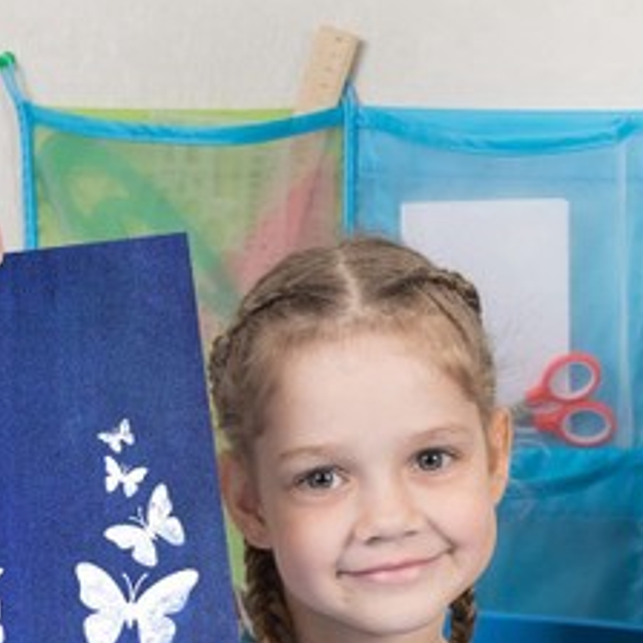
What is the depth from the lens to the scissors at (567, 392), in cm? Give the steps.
Edge pixels: (517, 413), (615, 413)
Actual span parallel to the image plane ~ 8.3 cm
Span in the image = 615 - 517 = 98 px
Focal length ~ 2180 px
Distance = focal length * actual span / span in the image = 2180 * 8.3 / 98 = 184.6 cm
